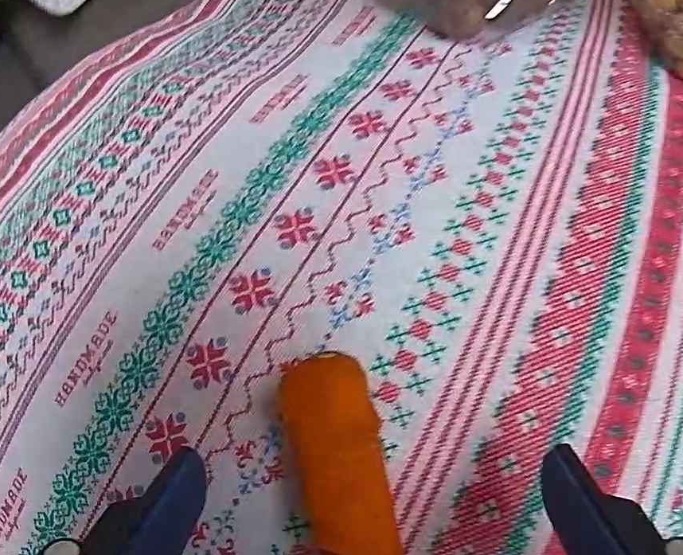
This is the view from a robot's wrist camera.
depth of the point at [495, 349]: 147 mm.
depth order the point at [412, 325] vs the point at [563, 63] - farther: The point at [563, 63].
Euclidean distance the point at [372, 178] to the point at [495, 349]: 82 mm.
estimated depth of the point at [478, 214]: 172 mm.
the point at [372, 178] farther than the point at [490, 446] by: 55 mm.
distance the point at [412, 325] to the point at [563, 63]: 156 mm.
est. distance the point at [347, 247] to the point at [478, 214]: 49 mm.
